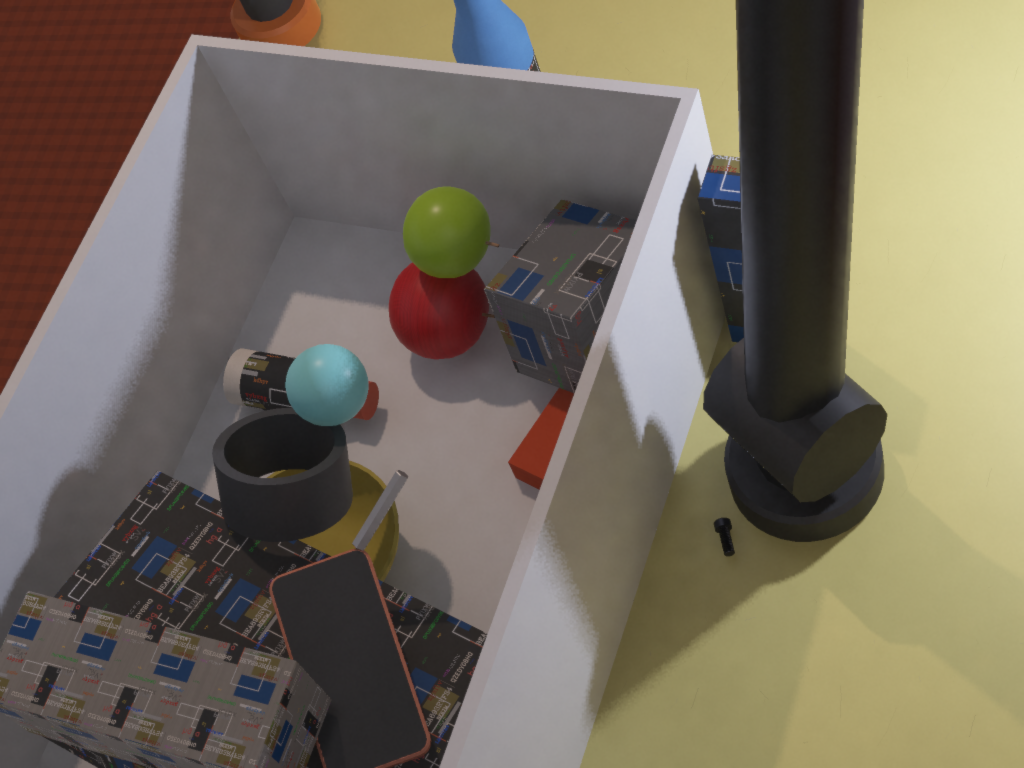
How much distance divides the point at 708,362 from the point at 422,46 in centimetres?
44.3

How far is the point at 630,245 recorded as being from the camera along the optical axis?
1.119 metres

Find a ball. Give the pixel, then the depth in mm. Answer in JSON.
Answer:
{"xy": [327, 385], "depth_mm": 1176}

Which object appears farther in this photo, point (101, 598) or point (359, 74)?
point (359, 74)

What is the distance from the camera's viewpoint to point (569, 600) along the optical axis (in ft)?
3.602

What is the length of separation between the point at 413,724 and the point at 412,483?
264 millimetres

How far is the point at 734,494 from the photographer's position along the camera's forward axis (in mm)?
1228

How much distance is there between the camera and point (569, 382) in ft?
4.224

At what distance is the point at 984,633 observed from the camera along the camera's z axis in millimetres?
1160

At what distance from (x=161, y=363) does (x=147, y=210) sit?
0.123 metres

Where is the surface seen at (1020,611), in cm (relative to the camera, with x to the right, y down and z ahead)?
(33.9, 15.1, 116.2)

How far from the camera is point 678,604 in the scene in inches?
48.12

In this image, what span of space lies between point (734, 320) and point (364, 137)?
1.041ft

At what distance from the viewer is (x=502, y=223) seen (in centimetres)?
138.7

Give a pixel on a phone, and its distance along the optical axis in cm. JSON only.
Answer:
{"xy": [351, 662], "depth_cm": 111.6}

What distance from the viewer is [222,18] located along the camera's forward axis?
2813mm

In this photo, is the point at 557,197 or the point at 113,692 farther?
the point at 557,197

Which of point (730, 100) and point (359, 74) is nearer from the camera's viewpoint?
point (359, 74)

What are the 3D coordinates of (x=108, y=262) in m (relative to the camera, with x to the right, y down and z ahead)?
(-0.289, -0.087, 1.251)
